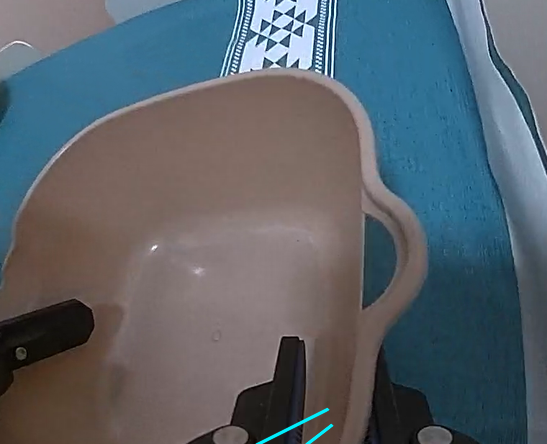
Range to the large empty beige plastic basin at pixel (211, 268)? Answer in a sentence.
It's roughly 7 inches from the lens.

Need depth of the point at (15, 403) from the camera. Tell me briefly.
Estimated at 5 inches.

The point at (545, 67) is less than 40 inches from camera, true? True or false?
True

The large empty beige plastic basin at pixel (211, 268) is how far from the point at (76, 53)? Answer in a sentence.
It comes to 12 inches.

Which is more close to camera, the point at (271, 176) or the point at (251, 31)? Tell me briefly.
Looks like the point at (271, 176).

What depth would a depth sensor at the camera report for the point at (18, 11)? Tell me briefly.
Somewhere near 41 inches.

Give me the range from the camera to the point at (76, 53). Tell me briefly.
15 inches or so.

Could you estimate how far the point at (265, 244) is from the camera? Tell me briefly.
7 inches from the camera.

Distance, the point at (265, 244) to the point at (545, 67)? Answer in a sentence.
They're about 21 inches apart.

